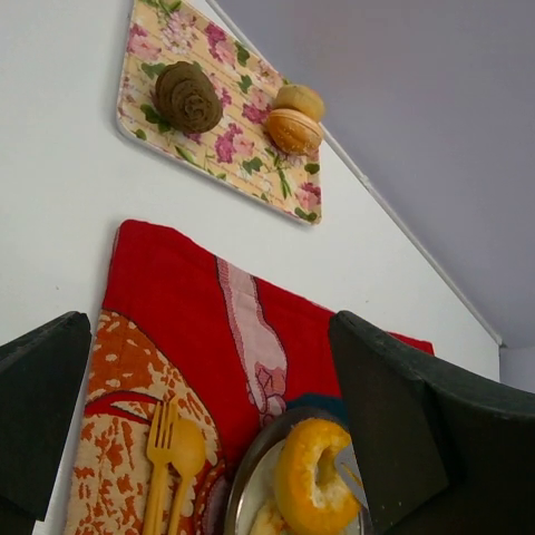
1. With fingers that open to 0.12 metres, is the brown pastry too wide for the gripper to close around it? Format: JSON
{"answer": false}
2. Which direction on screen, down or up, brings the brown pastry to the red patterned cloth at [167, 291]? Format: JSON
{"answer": "down"}
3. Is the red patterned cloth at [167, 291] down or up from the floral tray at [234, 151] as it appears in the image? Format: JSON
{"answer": "down"}
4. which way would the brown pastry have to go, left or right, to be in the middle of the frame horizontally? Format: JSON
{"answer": "right"}
